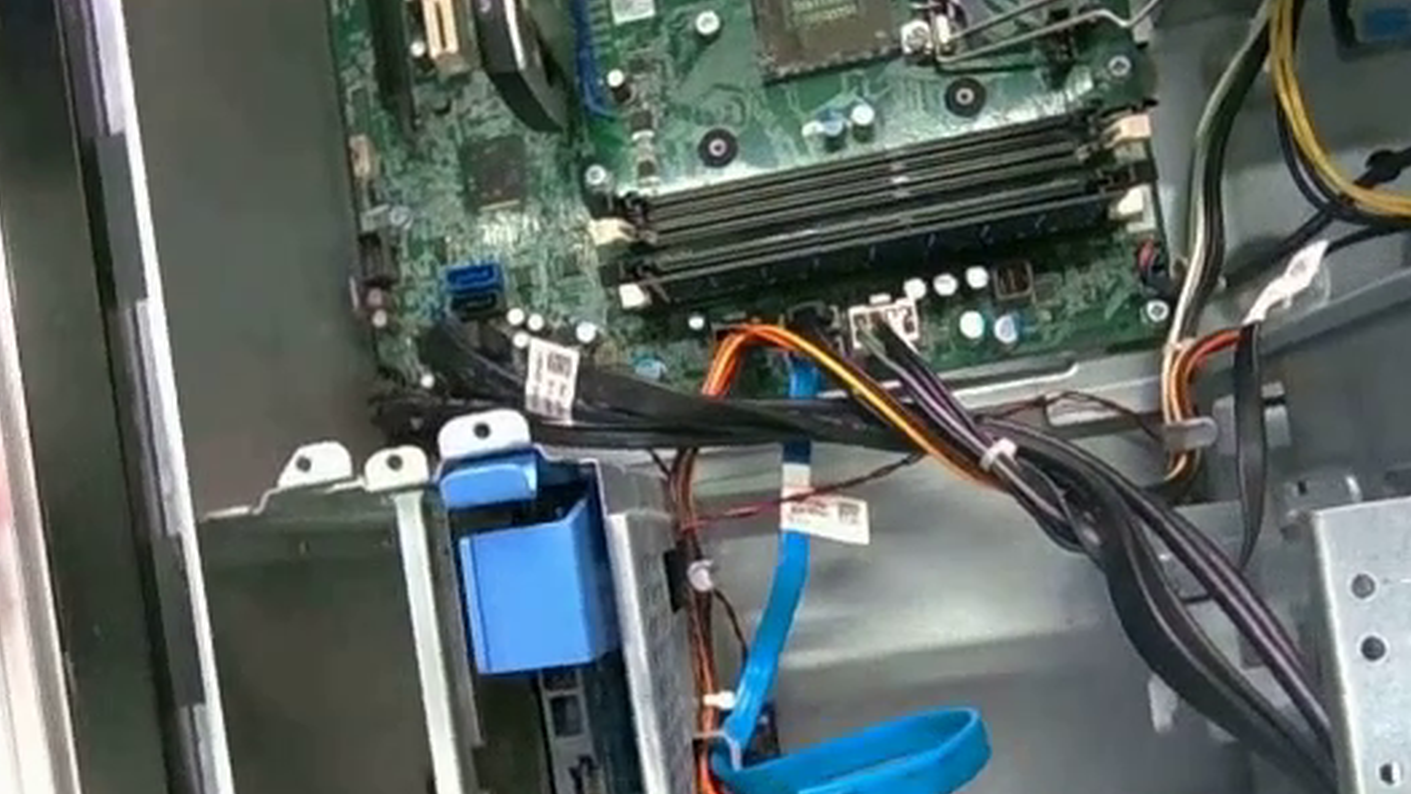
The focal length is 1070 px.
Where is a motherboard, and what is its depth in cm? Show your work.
Pixel: (658, 114)
Opposite edges: (349, 134), (1146, 126)
Size in the image = √((1146 - 349)² + (134 - 126)²) = 797 px
Physical size ≈ 24.4 cm
Depth = focal length · physical size / size in the image = 1070 · 24.4 / 797 = 32.8 cm
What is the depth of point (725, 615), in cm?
30.7
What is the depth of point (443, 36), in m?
0.33
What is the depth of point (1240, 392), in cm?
24.5
